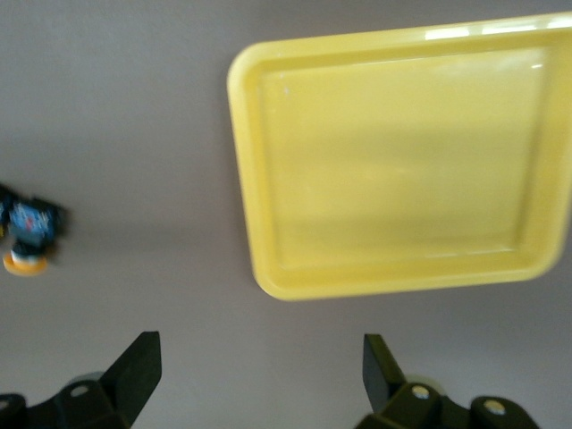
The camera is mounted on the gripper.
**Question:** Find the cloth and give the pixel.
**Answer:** I don't see any cloth in this image.

**Question:** What is the direct line distance between the tray near (393, 153) and the spot at (540, 408)?
**Answer:** 43.9 centimeters

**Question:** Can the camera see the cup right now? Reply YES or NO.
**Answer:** NO

